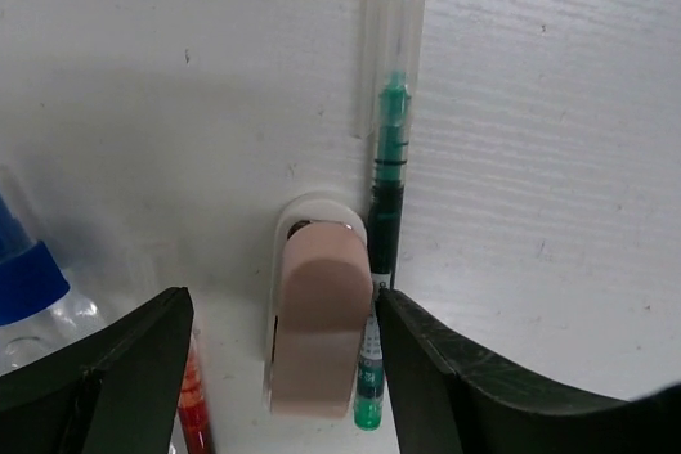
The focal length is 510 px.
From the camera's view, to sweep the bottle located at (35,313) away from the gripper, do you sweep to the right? no
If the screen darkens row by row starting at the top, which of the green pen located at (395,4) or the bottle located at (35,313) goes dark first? the green pen
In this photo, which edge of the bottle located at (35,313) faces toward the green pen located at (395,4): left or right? right
